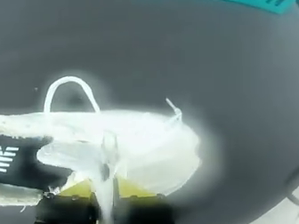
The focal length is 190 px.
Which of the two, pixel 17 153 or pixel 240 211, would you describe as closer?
pixel 17 153

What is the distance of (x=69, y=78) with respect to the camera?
215 mm

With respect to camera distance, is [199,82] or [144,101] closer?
[144,101]

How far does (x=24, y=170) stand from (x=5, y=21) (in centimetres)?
23.2

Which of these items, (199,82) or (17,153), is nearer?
(17,153)

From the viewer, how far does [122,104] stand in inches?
8.84

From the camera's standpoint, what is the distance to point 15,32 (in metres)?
0.207

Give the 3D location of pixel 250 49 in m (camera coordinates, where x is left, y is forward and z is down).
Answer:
(-0.187, 0.290, -0.108)

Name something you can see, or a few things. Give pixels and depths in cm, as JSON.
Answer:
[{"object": "black insole", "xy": [8, 161], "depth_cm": 15.2}]

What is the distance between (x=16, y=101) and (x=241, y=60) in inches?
13.52

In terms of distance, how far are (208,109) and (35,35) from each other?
0.867 feet

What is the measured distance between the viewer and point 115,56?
23.3 centimetres

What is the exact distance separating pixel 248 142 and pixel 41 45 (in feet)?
1.089

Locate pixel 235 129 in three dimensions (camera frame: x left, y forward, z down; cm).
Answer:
(-12.8, 25.6, 2.5)

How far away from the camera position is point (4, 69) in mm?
196

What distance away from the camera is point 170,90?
24.1cm

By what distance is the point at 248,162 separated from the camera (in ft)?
0.834

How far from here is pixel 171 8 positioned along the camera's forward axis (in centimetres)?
26.6
